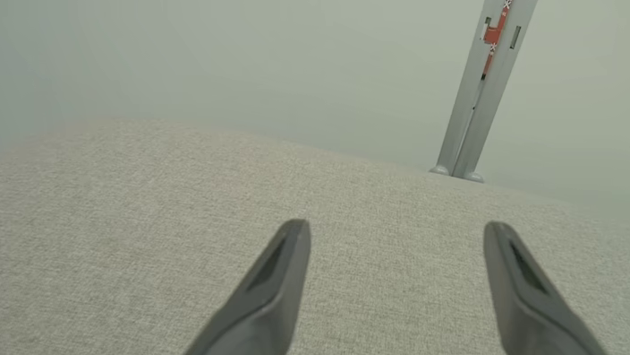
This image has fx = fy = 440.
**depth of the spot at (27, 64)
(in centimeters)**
around 80.3 centimeters

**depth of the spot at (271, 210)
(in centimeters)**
around 33.8 centimeters

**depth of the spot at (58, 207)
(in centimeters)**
around 32.1 centimeters

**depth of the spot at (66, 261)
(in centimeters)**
around 27.3 centimeters

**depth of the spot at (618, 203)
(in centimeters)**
around 75.2 centimeters

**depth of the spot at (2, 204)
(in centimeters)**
around 32.3 centimeters

